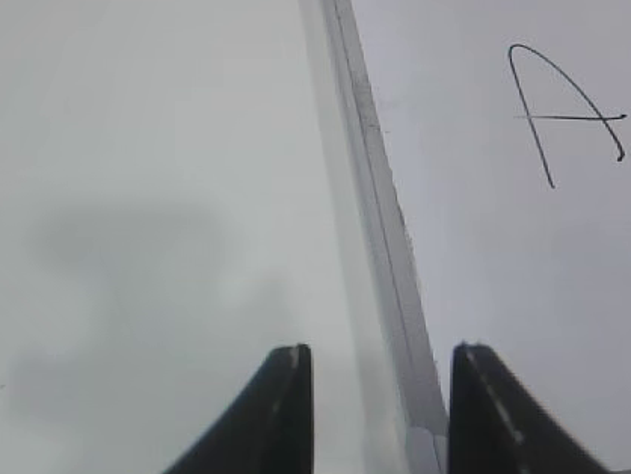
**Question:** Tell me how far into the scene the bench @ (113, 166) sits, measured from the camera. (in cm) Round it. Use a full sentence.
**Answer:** From where the picture was taken, the bench @ (113, 166) is about 46 cm away.

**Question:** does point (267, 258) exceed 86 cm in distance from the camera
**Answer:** No.

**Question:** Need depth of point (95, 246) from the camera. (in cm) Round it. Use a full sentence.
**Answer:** Point (95, 246) has a depth from the camera of 43 cm.

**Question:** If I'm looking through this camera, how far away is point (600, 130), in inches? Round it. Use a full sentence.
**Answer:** From the lens, point (600, 130) is about 18 in away.

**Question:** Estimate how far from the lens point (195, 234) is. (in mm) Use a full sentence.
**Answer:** Relative to the camera, point (195, 234) sits at a depth of 426 mm.

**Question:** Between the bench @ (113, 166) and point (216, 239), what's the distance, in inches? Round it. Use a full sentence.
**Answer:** The distance separating the bench @ (113, 166) and point (216, 239) is roughly 4 in.

